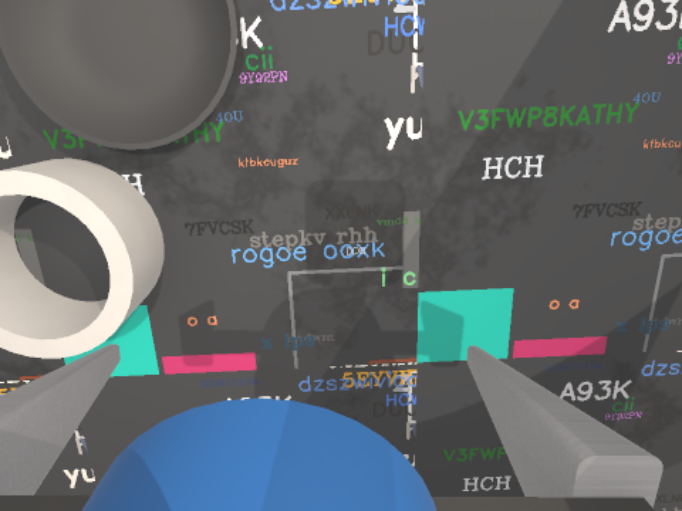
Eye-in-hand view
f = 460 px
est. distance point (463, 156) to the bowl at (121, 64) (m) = 0.190
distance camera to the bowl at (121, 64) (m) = 0.235
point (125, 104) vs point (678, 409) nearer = point (125, 104)
